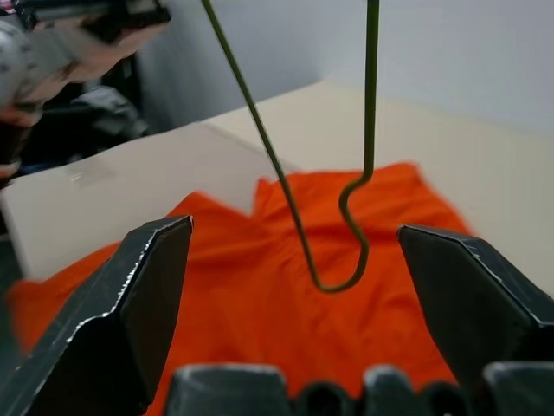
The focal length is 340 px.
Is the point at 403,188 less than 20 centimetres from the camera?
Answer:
No.
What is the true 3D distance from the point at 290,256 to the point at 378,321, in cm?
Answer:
Approx. 11.2 centimetres.
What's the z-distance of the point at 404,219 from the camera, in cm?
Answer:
Approx. 40.2 centimetres.
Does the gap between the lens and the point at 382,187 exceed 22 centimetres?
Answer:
Yes.
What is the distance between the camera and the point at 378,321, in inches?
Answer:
Approx. 11.4 inches.
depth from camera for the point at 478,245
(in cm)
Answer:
Approx. 7.3 centimetres.
